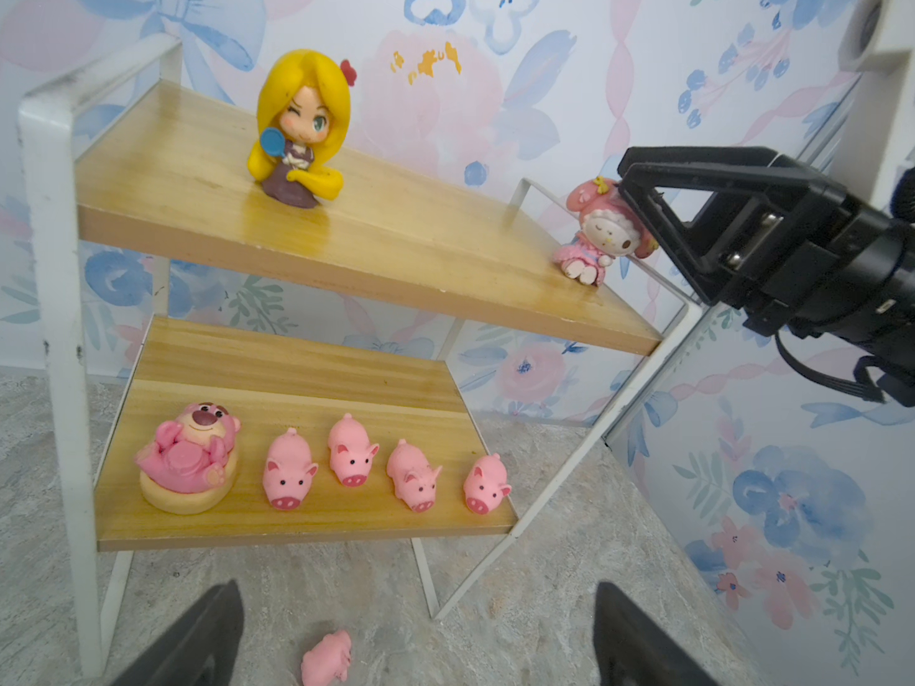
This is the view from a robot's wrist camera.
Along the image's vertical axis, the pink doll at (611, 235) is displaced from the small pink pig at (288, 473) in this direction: up.
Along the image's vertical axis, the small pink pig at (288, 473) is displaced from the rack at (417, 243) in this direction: down.
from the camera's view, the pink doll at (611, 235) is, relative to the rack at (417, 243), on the right.
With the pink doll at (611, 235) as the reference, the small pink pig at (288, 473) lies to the left in the picture.
